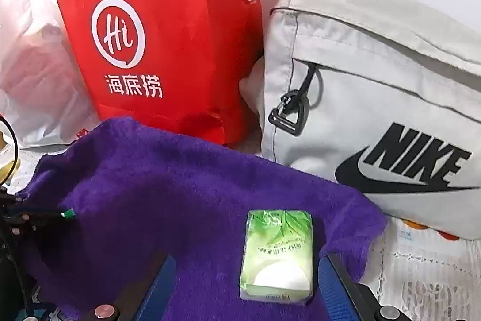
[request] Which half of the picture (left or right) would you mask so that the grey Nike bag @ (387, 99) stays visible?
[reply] left
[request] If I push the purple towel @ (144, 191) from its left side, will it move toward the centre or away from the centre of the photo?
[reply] toward the centre
